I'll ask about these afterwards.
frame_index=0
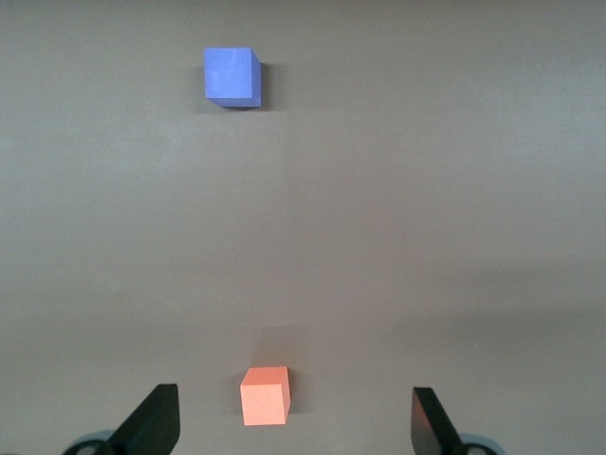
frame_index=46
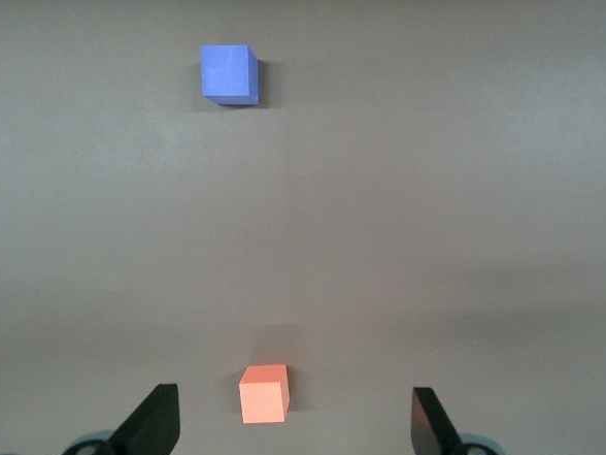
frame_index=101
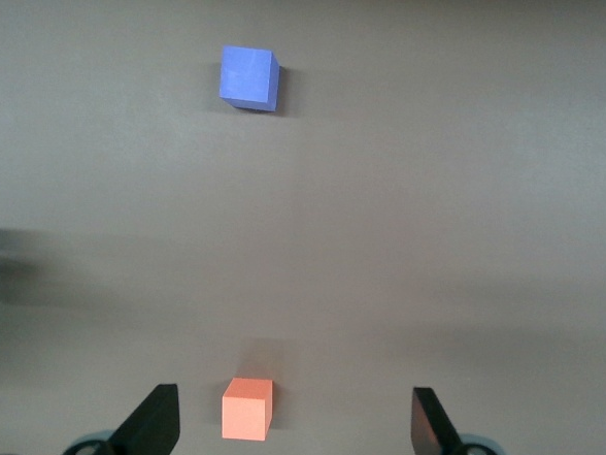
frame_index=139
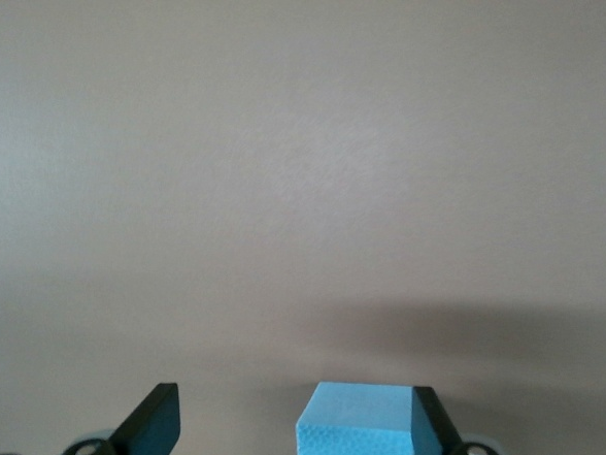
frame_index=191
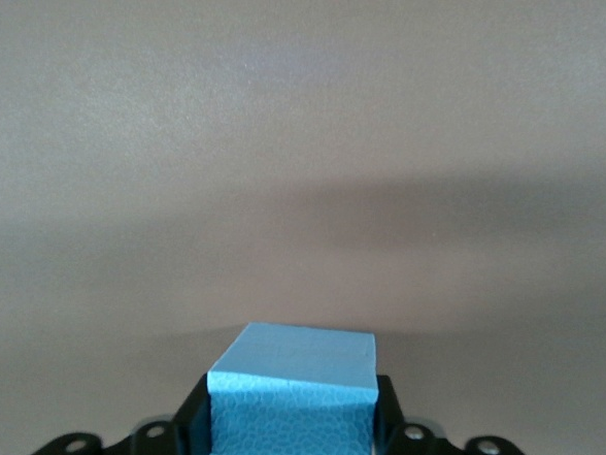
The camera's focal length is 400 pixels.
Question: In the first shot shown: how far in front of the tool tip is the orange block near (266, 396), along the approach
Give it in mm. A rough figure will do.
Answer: About 387 millimetres

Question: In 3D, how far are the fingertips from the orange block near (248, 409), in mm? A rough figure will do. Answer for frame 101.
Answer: About 428 millimetres

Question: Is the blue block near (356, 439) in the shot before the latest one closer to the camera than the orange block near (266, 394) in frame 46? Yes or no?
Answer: Yes

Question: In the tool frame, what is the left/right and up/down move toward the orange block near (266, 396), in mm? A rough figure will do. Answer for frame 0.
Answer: Left by 70 millimetres and down by 198 millimetres

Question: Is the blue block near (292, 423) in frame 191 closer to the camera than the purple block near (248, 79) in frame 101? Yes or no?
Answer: Yes

